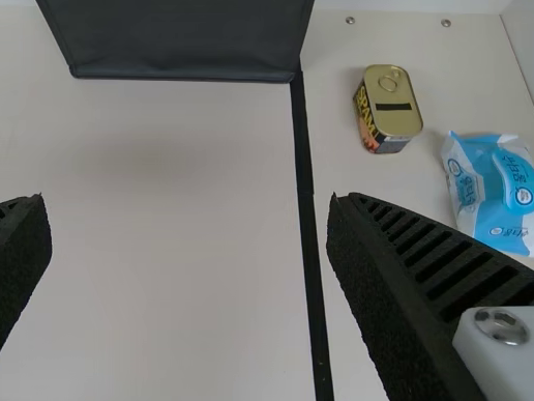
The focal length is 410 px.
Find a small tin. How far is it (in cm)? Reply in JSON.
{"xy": [384, 99], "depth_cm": 47.4}
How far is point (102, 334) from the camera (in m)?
0.406
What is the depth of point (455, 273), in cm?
7.8
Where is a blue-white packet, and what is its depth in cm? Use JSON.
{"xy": [494, 184], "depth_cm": 41.5}
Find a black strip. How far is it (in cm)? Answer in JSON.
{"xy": [324, 390], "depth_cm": 38.8}
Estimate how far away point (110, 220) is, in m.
0.457
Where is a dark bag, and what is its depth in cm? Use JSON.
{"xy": [138, 4], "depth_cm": 43.8}
